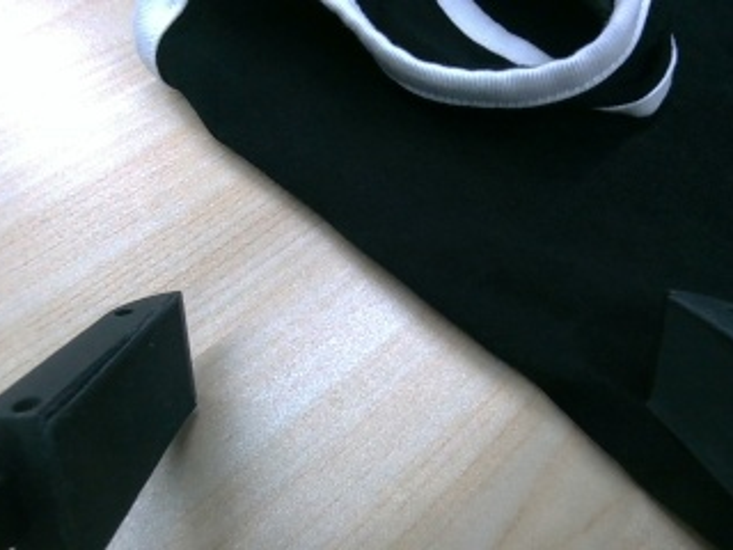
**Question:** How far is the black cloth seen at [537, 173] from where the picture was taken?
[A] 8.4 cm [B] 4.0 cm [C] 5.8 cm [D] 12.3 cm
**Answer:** [D]

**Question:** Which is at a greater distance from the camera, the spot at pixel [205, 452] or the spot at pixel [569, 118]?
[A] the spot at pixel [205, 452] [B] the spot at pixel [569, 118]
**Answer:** [B]

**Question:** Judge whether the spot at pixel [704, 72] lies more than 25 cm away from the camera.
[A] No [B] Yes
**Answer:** [A]

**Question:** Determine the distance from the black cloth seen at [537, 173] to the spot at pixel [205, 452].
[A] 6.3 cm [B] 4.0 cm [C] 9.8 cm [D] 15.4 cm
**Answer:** [C]

